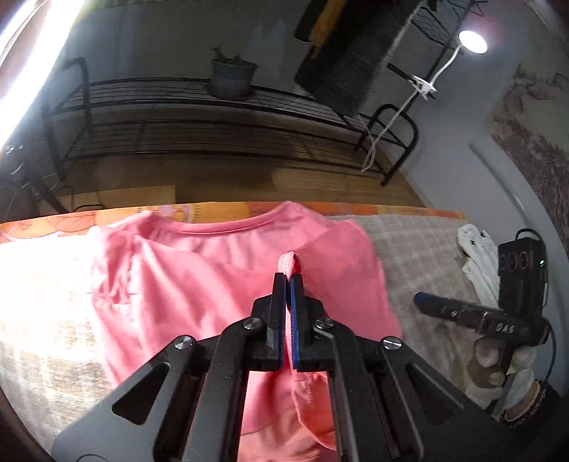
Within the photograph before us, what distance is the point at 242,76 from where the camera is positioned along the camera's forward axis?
0.54 meters

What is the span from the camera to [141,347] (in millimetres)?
103

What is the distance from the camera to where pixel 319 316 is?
0.09 m

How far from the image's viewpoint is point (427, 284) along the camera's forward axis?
233 millimetres

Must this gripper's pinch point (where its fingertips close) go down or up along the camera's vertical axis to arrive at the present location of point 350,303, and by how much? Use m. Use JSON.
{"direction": "down", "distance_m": 0.029}

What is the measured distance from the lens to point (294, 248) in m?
0.19

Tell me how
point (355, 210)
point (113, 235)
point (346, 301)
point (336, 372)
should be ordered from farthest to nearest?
point (355, 210), point (346, 301), point (113, 235), point (336, 372)

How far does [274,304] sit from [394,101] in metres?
1.38

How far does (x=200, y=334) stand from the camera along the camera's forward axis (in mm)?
124

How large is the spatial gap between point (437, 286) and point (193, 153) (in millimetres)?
809

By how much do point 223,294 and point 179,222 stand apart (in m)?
0.07

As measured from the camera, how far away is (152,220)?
15.7 centimetres

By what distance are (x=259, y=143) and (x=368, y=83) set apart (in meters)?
0.58

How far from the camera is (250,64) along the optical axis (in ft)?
1.82

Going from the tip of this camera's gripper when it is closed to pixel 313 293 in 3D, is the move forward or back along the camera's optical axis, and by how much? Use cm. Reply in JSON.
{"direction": "forward", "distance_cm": 3.1}

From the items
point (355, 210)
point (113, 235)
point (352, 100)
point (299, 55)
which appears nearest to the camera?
point (113, 235)

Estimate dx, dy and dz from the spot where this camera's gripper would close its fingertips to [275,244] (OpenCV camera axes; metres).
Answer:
(-0.008, -0.019, 0.062)

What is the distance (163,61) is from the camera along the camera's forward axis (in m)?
0.55

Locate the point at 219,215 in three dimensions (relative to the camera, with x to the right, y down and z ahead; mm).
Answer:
(-61, -11, 198)

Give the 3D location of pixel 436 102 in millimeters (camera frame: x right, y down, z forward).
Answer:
(841, -695, 848)

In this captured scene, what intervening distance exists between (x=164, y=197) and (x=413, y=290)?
528 millimetres

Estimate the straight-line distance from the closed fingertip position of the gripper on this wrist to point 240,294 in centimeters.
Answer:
4.0

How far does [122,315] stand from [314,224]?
0.610ft

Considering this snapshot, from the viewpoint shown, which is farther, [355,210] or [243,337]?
[355,210]

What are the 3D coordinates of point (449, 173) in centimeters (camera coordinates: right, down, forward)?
(88.2, -28.9, 90.4)

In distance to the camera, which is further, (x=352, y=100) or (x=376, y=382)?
(x=352, y=100)

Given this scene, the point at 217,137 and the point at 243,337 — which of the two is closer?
the point at 243,337
